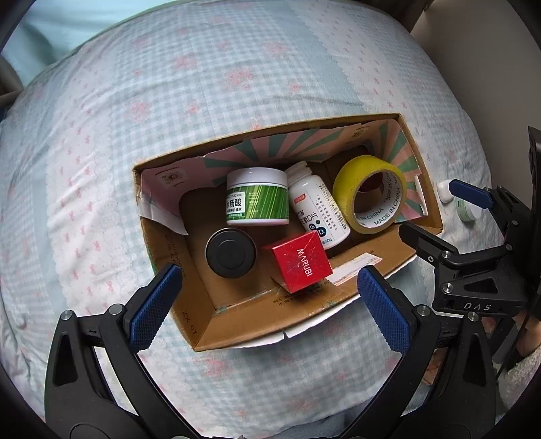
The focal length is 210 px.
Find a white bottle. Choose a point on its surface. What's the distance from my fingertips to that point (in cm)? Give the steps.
Where the fingertips would meet: pixel (270, 261), depth ≈ 13.1 cm
White bottle: pixel (312, 202), depth ≈ 23.0 cm
Ahead = object depth − fingertip depth = 23.0 − 13.1 = 9.9 cm
Right of the fingertips ≈ 4.8 cm
Down from the fingertips ≈ -4.0 cm
Distance = √(ahead² + right² + down²) = √(9.9² + 4.8² + (-4.0)²) = 11.7 cm
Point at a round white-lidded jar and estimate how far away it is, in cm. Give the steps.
Position in the image: (256, 200)
Edges: (226, 197), (287, 195)
Apparent size = √((287 − 226)² + (197 − 195)²) = 61 px
Real size ≈ 6.3 cm
Depth = focal length × real size ÷ apparent size = 210 × 6.3 ÷ 61 = 21.7 cm
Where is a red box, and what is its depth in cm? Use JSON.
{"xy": [297, 261], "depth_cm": 16.0}
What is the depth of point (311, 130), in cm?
19.4
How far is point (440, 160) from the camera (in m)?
0.33
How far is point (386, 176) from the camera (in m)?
0.24
